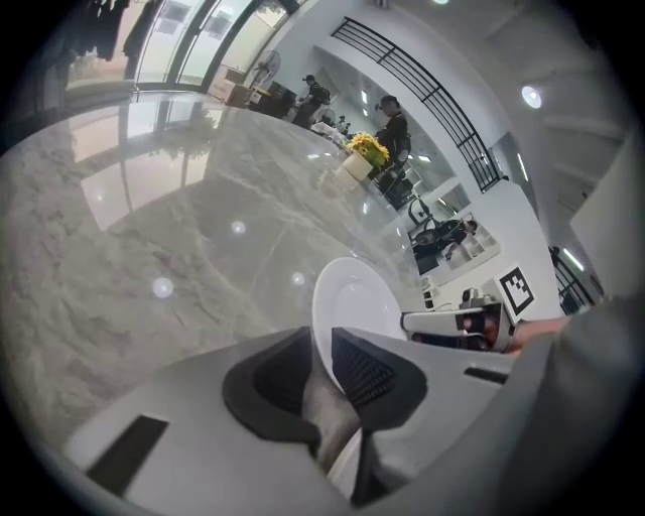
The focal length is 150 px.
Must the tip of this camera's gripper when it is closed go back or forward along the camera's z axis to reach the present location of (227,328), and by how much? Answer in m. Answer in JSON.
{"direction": "back", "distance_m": 0.030}

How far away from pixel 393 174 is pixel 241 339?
210.4 cm

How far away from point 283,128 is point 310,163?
7.31 inches

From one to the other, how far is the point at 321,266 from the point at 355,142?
1.789 ft

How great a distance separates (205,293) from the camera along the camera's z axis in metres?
0.081

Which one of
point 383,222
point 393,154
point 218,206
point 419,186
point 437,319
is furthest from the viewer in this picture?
point 419,186

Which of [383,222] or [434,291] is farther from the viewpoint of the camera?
[434,291]

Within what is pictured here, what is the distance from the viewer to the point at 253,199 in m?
0.151

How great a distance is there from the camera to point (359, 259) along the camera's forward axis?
8.92 inches

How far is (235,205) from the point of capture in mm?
132

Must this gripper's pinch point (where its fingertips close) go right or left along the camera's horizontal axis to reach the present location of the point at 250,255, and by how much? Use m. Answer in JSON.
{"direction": "left", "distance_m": 0.065}

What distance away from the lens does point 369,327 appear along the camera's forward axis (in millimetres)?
161

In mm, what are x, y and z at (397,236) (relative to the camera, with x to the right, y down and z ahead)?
(275, -58, 499)

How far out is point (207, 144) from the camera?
0.144 metres

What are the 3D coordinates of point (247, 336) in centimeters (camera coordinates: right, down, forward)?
(-4.7, 5.4, 8.5)

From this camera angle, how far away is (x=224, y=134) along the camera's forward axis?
6.93 inches

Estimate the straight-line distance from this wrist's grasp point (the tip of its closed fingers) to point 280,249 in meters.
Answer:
0.079

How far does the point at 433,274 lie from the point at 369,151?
327.6 centimetres

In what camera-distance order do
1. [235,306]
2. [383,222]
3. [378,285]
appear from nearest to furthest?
[235,306] → [378,285] → [383,222]

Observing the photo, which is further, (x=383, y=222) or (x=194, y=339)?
(x=383, y=222)

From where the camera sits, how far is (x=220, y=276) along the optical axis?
0.305 feet

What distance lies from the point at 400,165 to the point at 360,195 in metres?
1.688

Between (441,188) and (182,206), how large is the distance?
5.218 meters

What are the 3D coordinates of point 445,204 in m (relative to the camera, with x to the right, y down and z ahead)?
(4.197, -1.619, 4.045)

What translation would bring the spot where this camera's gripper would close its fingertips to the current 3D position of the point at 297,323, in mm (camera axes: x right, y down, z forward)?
(-25, 2, 3)

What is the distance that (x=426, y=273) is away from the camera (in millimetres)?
2786
